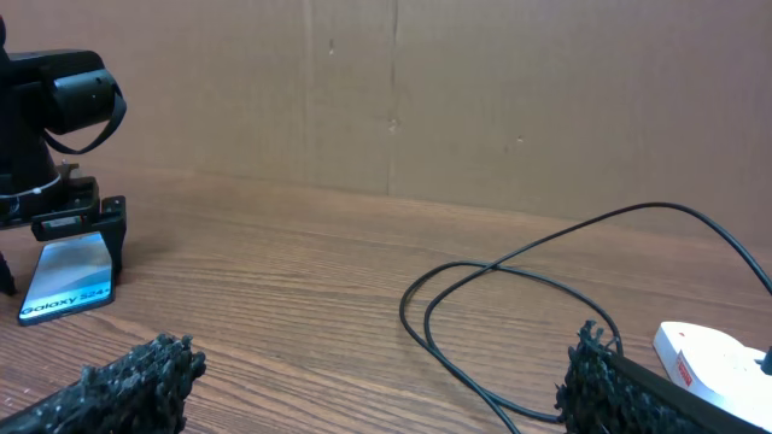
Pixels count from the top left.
How far forward must the end effector still travel before its fingertips draw level with the phone near <70, 287>? Answer: The approach depth from the fingertips to the phone near <70, 287> is about 10.1 inches.
Relative to my fingertips, how far to the side is the phone near <70, 287>? Answer: The sideways correction needed to align the end effector with the phone near <70, 287> is 12.7 inches to the left.
